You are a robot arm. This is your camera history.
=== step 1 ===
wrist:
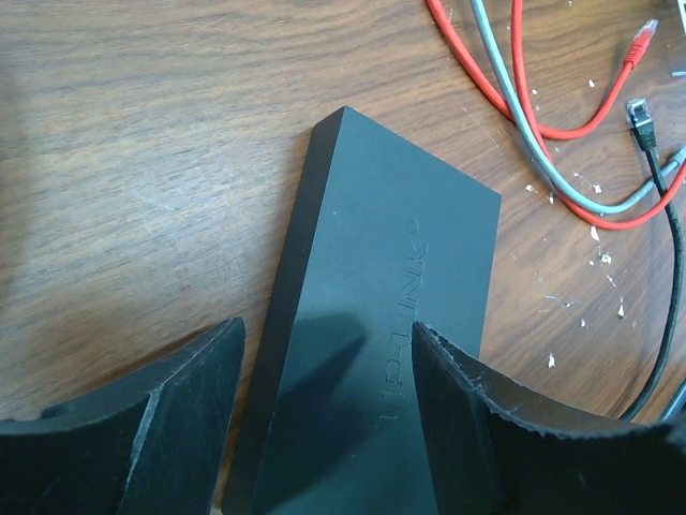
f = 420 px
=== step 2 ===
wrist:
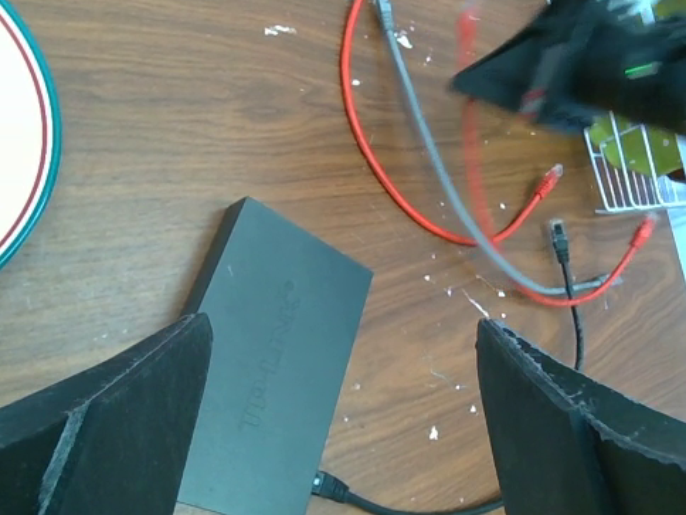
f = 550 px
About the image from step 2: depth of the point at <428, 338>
0.416 metres.
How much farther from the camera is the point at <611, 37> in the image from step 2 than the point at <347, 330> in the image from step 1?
0.154 metres.
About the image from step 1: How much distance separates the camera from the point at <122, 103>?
0.143 metres.
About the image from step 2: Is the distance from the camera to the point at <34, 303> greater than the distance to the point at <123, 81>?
No.
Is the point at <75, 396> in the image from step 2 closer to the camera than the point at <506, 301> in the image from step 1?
Yes.
